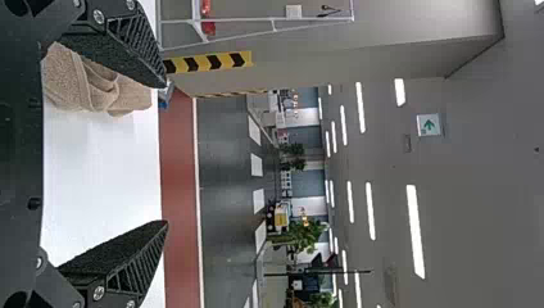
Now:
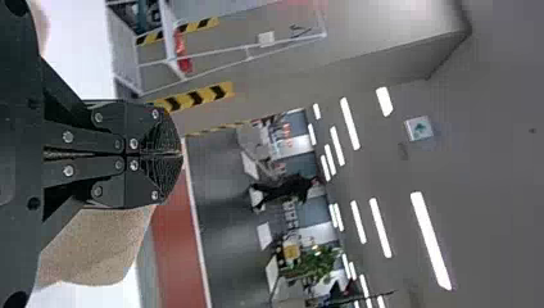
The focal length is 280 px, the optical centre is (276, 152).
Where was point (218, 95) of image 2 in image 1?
[237, 63]
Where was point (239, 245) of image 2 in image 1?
[234, 207]
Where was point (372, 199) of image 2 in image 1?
[367, 183]
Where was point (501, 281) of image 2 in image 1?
[471, 279]
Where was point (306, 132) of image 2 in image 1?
[315, 105]
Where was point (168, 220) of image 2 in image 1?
[173, 175]
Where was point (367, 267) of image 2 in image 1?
[350, 245]
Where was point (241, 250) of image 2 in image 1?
[235, 212]
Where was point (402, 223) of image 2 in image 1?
[391, 211]
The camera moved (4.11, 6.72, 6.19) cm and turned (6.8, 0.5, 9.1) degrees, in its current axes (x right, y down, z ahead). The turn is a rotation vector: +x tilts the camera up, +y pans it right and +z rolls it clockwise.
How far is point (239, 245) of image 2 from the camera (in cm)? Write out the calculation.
Match in image 1: (234, 207)
Lens distortion: small
With the camera's turn undone = (234, 207) rotated by (-6.8, -0.5, -9.1) degrees = (242, 249)
Parallax in y = 249 − 245 = 4 px, too small to triangulate
Estimated depth ≈ 443.9 cm
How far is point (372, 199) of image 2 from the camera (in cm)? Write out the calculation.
Match in image 1: (367, 183)
Lens distortion: small
With the camera's turn undone = (367, 183) rotated by (-6.8, -0.5, -9.1) degrees = (372, 202)
Parallax in y = 202 − 199 = 3 px, too small to triangulate
Estimated depth ≈ 606.0 cm
